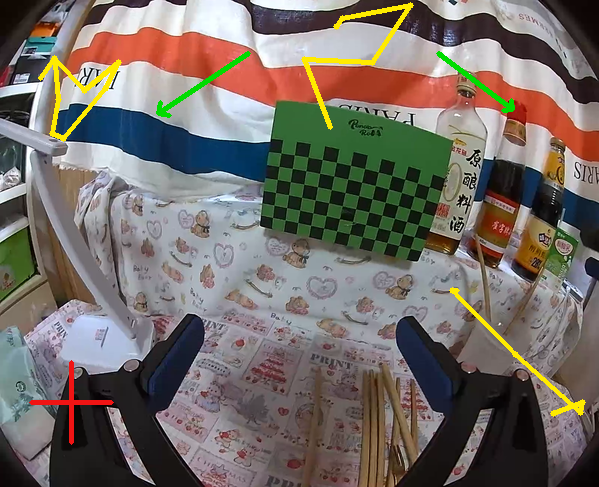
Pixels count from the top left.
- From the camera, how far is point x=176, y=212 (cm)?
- Its depth is about 28.1 cm.
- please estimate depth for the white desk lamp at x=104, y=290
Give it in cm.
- It's about 16.5 cm away.
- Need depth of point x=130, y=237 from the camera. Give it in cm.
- It's 30.4 cm away.
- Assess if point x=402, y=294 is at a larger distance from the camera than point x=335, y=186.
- Yes.
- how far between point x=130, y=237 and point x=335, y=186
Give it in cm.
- Looks like 32.8 cm.
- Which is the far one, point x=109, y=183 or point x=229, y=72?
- Probably point x=109, y=183.
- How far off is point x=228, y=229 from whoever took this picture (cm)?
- 27.6 cm.
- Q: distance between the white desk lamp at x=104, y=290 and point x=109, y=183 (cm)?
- About 22.5 cm.
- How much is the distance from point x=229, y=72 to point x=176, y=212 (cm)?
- Looks like 20.0 cm.
